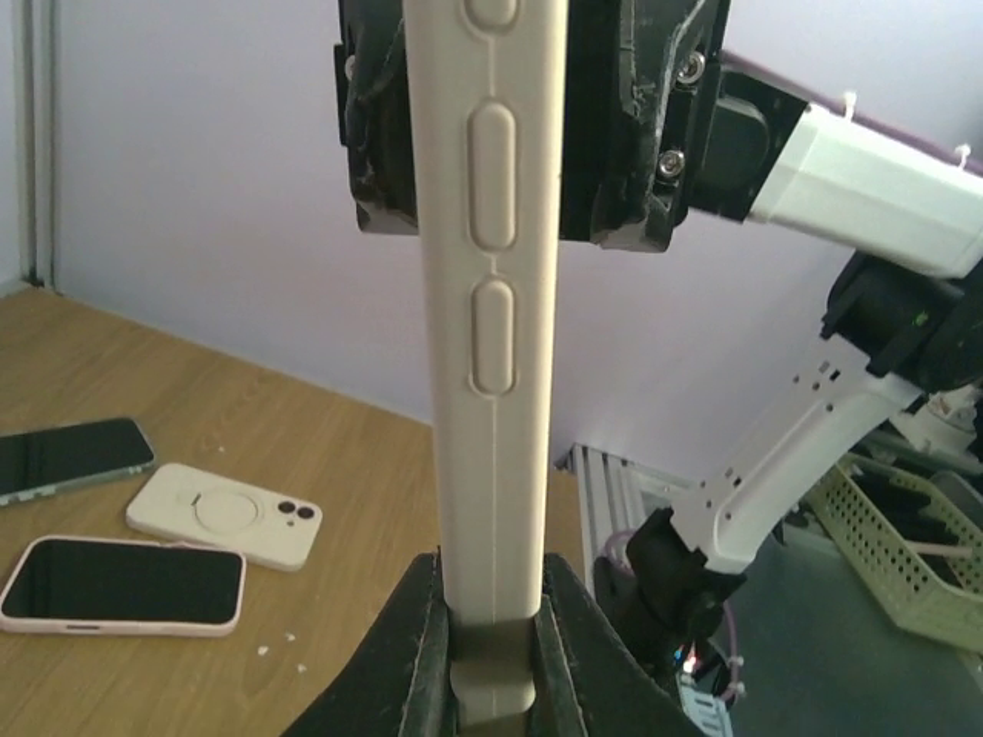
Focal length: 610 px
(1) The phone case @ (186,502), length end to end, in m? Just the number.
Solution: 0.152
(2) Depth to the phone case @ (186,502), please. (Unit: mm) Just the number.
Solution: 513
